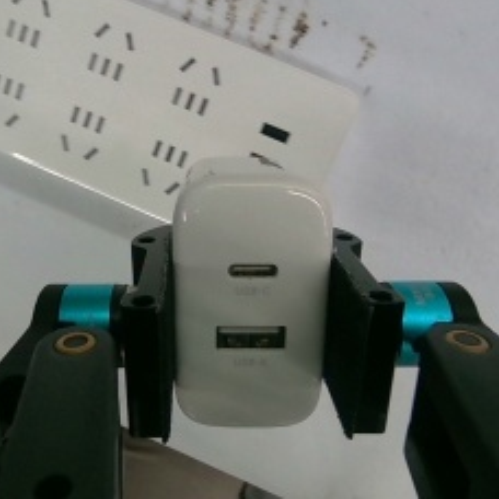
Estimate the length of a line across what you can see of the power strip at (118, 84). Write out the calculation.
True size ~ 8.4 cm
Edge pixels: (80, 181), (149, 9)
Size in pixels = sqrt((149 - 80)**2 + (181 - 9)**2) = 185 px
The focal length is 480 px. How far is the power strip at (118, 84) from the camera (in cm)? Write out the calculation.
Depth = focal length * true size / size in pixels = 480 * 8.4 / 185 = 21.8 cm
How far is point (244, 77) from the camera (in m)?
0.207
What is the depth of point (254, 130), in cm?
21.1
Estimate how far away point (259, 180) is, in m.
0.088
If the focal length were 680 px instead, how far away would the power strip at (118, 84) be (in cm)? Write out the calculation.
Depth = focal length * true size / size in pixels = 680 * 8.4 / 185 = 30.9 cm
